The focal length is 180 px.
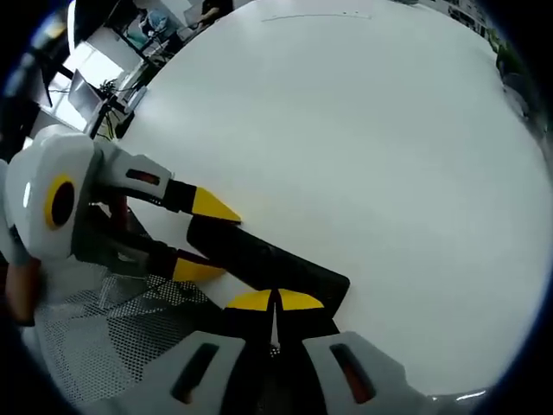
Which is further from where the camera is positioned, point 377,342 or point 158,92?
point 158,92

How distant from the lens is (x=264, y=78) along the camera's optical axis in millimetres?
211

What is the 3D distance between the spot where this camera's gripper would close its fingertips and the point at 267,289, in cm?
2.1

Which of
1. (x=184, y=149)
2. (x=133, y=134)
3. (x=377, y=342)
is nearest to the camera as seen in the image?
(x=377, y=342)

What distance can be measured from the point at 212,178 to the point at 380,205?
0.551 feet

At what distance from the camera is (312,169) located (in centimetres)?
15.5

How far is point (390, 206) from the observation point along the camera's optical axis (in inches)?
4.89

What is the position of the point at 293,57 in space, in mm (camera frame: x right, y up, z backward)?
(28, 227, -207)

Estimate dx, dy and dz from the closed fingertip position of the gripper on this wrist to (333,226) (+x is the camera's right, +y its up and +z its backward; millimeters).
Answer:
(35, 40, -9)

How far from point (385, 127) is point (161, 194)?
0.664ft

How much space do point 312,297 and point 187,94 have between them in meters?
0.389

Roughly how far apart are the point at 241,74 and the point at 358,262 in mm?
301

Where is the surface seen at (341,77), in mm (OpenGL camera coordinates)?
(80, 157, -169)

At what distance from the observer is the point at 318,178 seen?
151 millimetres

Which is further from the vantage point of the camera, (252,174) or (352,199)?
(252,174)

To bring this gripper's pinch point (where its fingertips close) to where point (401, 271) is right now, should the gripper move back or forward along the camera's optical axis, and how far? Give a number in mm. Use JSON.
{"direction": "back", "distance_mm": 18}

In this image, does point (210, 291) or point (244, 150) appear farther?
point (244, 150)

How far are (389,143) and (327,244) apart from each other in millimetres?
106

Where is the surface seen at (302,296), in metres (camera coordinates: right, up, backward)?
(0.015, -0.049, -0.093)

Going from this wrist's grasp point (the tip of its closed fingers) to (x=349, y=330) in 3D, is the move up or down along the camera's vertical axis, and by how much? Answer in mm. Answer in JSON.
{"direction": "down", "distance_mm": 42}

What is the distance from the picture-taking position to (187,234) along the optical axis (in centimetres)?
17.2

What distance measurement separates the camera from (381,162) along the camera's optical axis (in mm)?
134

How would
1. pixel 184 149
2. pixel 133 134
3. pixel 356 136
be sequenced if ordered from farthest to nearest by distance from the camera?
pixel 133 134
pixel 184 149
pixel 356 136

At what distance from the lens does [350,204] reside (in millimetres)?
137

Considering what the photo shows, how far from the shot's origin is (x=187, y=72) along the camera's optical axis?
0.335m

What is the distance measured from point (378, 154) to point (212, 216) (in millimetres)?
150

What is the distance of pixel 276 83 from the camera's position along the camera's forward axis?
20.0cm
